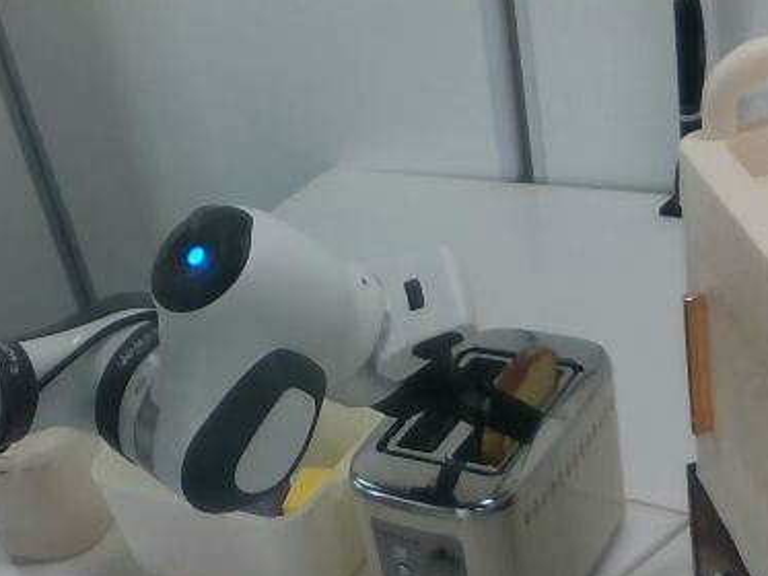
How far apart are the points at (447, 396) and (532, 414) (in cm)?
6.5
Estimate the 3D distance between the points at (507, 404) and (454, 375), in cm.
4.2
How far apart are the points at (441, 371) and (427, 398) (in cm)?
2.1
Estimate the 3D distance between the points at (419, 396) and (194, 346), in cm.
20.2
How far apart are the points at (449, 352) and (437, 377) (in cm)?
2.3
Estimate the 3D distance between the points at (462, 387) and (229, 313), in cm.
24.0
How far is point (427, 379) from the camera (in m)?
0.846
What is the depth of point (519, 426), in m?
0.892
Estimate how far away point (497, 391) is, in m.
0.858
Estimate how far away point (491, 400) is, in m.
0.857
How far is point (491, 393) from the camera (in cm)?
85.7
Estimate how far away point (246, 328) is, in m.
0.708
